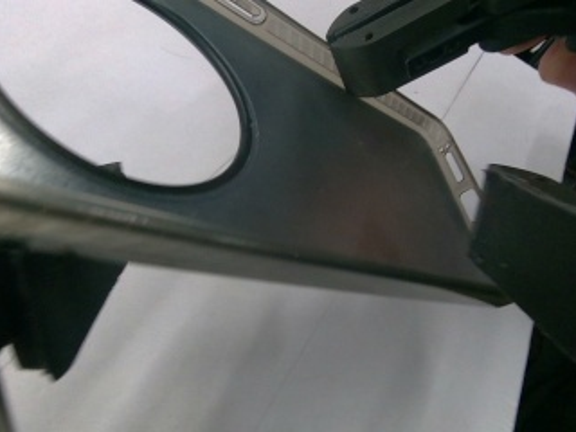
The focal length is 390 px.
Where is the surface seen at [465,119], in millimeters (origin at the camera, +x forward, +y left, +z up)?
(322, -145, 79)

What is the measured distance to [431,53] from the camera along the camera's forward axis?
122 mm

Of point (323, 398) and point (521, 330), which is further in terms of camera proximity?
point (521, 330)

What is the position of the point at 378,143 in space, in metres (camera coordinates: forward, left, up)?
(0.130, -0.030, 0.024)

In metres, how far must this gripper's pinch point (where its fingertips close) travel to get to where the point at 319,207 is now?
0.021

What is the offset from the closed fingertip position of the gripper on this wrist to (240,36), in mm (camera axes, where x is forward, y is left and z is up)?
(0, 15, 45)

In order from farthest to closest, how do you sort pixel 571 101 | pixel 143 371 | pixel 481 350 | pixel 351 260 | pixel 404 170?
pixel 571 101
pixel 481 350
pixel 143 371
pixel 404 170
pixel 351 260

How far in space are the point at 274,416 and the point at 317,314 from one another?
5.2cm

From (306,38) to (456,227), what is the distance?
0.258ft

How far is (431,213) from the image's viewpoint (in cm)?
12.7

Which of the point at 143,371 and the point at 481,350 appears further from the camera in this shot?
the point at 481,350

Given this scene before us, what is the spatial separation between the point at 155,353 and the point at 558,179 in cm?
32.8

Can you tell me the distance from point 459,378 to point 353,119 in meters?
0.155

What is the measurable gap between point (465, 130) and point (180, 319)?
26.3 centimetres

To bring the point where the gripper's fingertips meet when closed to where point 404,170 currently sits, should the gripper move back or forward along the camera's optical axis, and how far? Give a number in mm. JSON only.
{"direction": "forward", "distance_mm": 23}

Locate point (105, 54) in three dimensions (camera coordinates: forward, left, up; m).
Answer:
(0.235, 0.112, 0.099)

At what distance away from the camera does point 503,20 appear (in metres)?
0.111

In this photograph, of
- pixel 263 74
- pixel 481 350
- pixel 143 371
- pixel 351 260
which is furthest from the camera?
pixel 481 350

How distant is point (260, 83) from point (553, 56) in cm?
8.8

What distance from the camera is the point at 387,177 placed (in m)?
0.120

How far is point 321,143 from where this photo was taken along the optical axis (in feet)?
0.343

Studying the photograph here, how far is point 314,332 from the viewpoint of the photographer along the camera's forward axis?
0.625ft

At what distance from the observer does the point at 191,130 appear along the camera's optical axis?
22.7 centimetres

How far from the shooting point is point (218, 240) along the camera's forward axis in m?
0.061

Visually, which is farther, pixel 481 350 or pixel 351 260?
pixel 481 350

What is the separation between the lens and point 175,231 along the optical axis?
0.057 meters

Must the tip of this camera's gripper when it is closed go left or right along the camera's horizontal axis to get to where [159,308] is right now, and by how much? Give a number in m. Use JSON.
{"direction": "left", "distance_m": 0.059}
